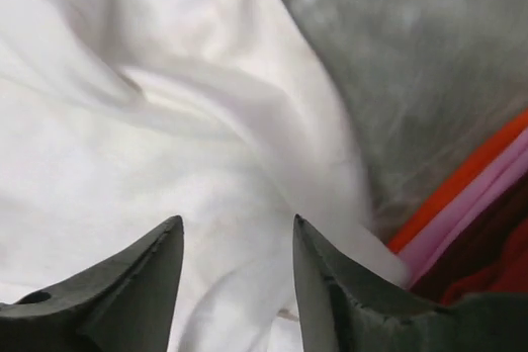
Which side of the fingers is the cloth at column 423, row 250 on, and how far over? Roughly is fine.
Right: 8 cm
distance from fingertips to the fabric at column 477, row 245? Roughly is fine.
About 9 cm
